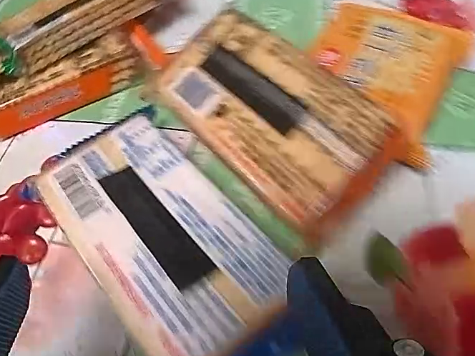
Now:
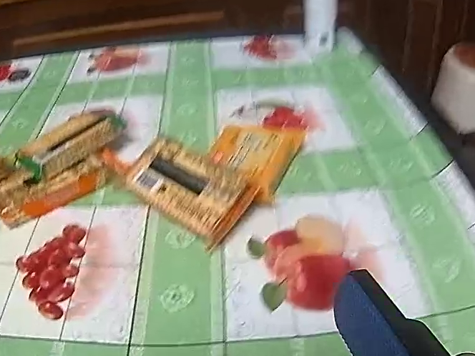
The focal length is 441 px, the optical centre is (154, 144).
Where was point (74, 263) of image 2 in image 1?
[43, 236]
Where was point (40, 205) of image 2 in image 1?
[13, 118]
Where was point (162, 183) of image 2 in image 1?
[221, 100]
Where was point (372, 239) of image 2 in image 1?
out of view
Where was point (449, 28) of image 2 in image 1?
out of view
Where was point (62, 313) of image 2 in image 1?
hidden
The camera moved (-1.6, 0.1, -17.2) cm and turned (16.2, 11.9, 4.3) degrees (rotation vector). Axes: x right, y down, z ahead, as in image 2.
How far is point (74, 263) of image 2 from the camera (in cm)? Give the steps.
Same point in image 1: (43, 236)
Lens distortion: too large to triangulate
Depth ≈ 32.1 cm
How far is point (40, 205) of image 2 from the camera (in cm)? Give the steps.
Same point in image 1: (13, 118)
Lens distortion: too large to triangulate
Depth ≈ 36.5 cm
